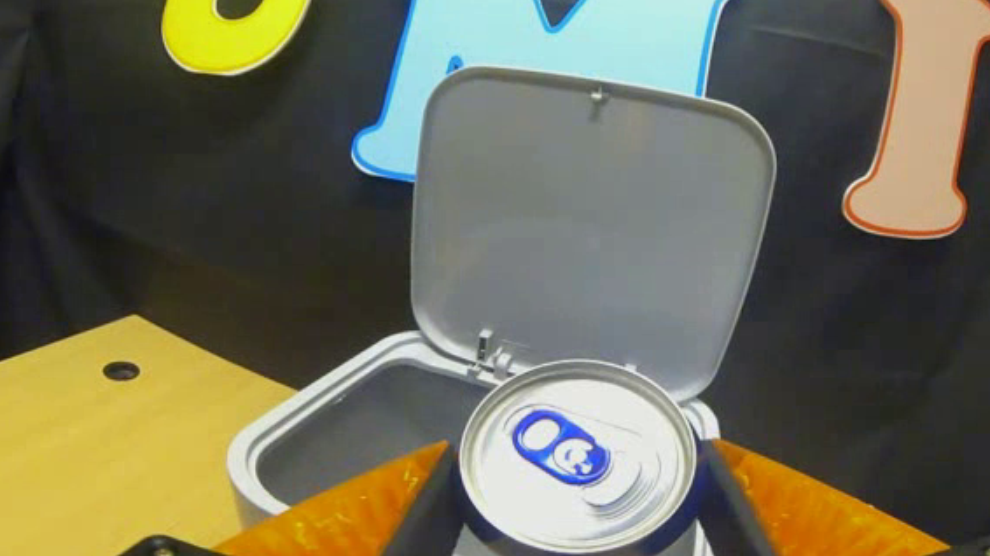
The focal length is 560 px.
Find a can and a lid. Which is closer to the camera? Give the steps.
Can: at (576, 455), depth ≈ 12.6 cm
Lid: at (592, 180), depth ≈ 28.4 cm
Comparison: 12.6 < 28.4
Closer to the camera: can
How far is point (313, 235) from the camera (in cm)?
56.5
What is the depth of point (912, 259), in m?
0.494
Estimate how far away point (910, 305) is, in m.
0.504
